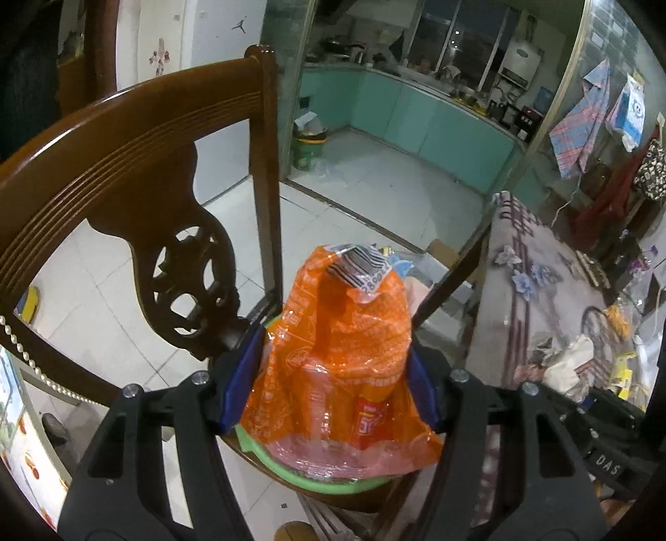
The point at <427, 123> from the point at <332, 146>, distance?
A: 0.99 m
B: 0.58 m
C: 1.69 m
A
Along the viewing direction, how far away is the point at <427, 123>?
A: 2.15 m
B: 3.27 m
A
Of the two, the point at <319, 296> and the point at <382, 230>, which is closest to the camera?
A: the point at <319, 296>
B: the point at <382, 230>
A
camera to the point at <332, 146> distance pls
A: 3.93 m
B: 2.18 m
B
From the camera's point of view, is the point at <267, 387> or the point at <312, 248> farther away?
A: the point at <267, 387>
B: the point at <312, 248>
B
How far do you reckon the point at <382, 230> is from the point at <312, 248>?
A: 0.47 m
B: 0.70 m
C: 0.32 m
A
